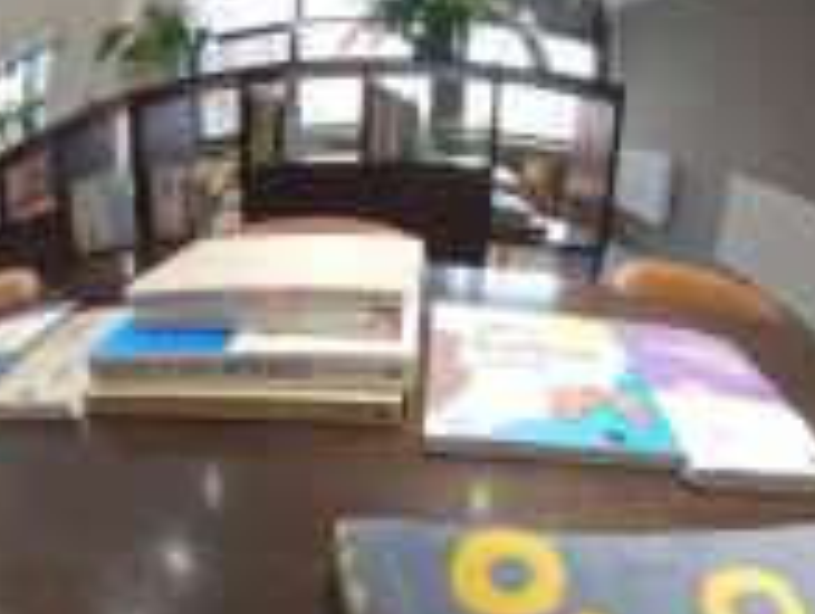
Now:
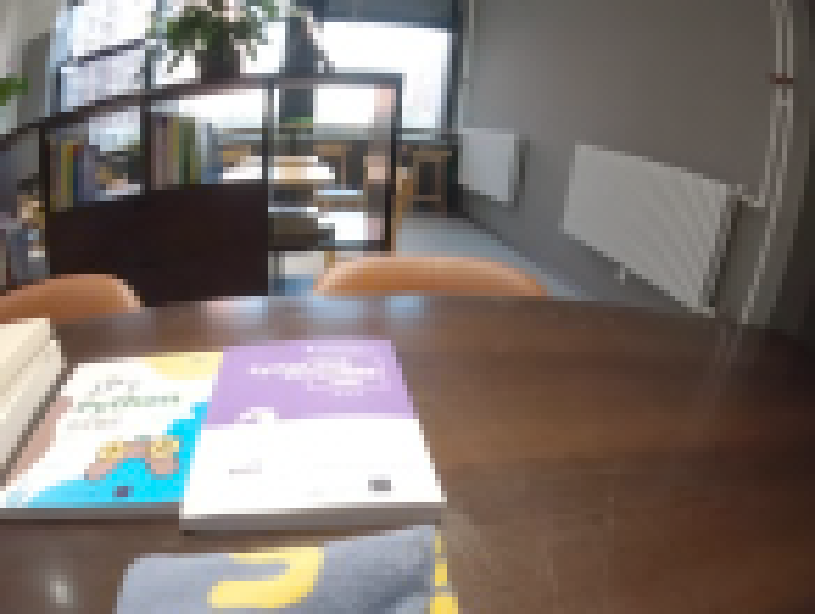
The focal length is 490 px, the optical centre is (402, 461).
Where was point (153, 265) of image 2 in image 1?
hidden
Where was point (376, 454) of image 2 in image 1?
[796, 436]
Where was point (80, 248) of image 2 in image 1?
[282, 209]
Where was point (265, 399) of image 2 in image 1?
[684, 373]
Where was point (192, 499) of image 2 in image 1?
[693, 453]
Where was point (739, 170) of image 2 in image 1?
out of view
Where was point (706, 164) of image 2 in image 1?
out of view
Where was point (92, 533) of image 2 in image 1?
[588, 478]
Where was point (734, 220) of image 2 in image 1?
out of view
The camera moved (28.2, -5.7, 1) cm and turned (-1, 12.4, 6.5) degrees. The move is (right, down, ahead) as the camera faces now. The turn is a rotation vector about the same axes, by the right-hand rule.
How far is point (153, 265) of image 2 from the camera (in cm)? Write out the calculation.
Same point in image 1: hidden, so can't triangulate
Depth ~ 123.9 cm
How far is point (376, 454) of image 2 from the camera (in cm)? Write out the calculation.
Same point in image 1: (796, 436)
Lens distortion: too large to triangulate
Depth ~ 37.7 cm
